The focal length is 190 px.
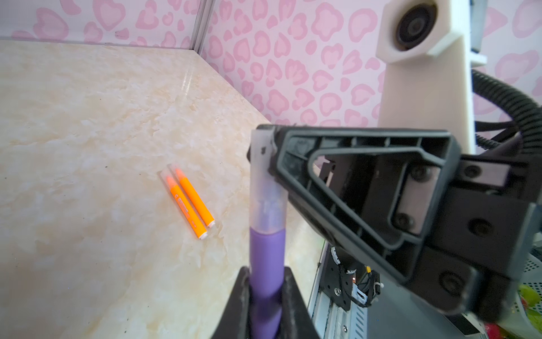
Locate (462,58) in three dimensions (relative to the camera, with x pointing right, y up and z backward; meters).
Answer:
(0.097, 0.051, -0.093)

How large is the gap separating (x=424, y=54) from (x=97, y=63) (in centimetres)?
58.1

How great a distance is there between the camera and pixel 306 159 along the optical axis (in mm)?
68

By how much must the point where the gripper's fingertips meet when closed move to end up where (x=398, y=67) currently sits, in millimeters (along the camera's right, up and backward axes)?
(82, 108, -21)

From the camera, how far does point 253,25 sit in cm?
63.5

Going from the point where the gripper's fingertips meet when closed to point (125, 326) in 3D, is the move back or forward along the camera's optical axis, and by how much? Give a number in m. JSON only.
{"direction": "forward", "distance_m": 0.118}

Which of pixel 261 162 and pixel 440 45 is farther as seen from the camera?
pixel 440 45

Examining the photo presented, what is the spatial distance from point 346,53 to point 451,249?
60.9 cm

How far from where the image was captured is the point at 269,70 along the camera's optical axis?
2.197 ft

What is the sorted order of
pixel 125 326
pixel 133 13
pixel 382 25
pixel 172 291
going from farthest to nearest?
1. pixel 133 13
2. pixel 172 291
3. pixel 125 326
4. pixel 382 25

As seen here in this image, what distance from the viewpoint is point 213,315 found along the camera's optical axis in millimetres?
260

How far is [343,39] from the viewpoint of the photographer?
21.44 inches

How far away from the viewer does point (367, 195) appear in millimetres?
106

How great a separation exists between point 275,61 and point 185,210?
1.814 feet

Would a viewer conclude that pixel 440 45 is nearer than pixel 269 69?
Yes

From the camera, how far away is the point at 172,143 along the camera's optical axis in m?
0.40

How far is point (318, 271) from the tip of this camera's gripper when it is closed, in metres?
0.35

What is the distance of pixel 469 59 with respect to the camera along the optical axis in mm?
93

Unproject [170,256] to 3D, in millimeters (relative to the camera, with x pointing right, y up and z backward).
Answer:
(-135, -118, -276)

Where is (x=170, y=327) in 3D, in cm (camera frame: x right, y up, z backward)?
(-11.4, -18.0, -23.1)

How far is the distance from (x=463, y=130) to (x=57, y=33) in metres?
0.70

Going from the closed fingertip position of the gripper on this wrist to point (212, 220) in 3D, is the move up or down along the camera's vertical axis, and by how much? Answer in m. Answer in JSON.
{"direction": "down", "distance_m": 0.032}

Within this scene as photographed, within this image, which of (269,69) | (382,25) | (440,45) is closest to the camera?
(440,45)

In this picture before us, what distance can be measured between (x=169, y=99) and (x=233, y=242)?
1.194 feet

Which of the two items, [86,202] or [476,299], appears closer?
[476,299]

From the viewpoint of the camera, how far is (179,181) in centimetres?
35.0

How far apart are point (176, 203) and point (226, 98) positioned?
0.40 m
